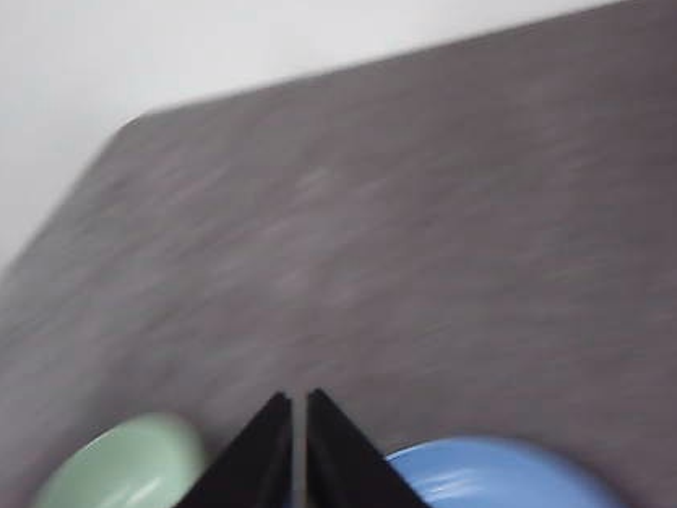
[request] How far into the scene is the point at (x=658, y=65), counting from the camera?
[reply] 61.5 centimeters.
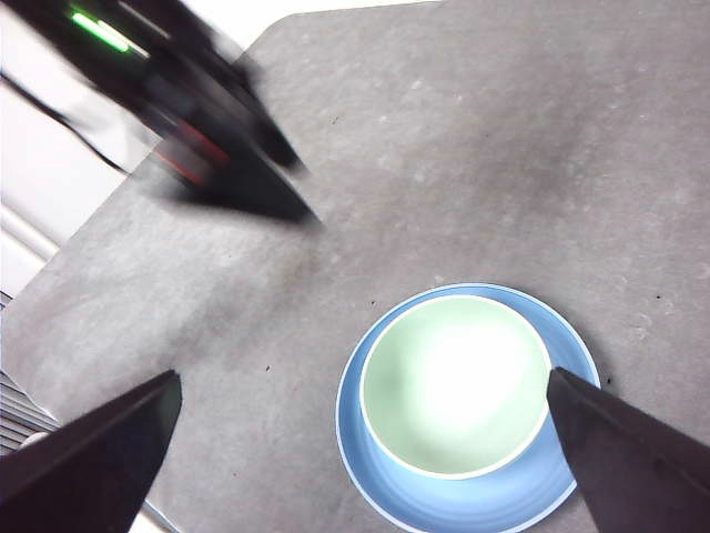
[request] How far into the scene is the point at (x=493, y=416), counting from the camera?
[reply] 38.3 centimeters.
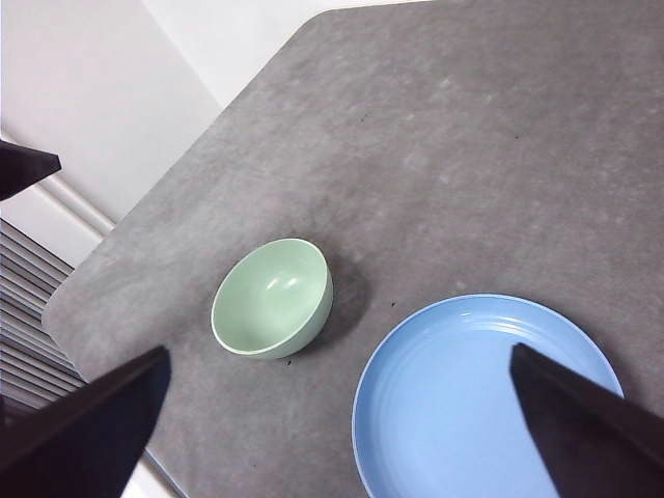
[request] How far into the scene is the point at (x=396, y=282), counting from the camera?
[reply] 48.0 centimeters.
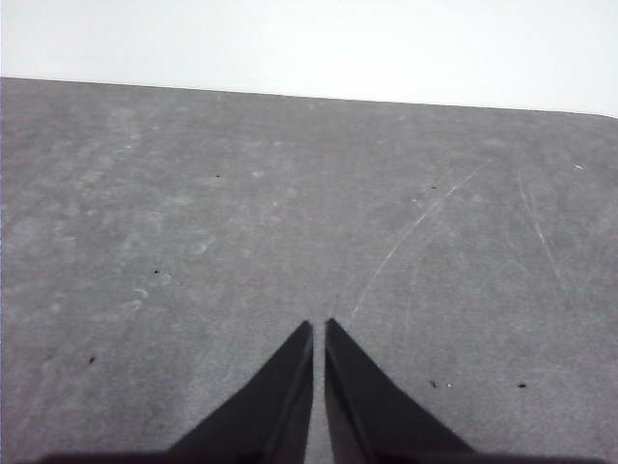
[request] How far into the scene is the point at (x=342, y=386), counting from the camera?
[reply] 8.8 centimeters.
